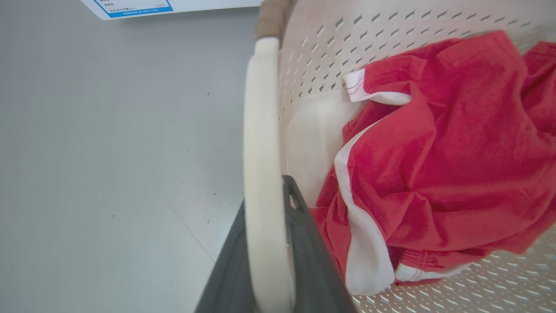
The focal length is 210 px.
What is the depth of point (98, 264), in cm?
22.0
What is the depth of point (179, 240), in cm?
22.6
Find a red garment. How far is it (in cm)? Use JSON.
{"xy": [452, 161], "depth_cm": 16.3}
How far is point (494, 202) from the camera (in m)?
0.14
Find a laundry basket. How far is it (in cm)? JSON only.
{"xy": [325, 37], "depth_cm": 14.1}
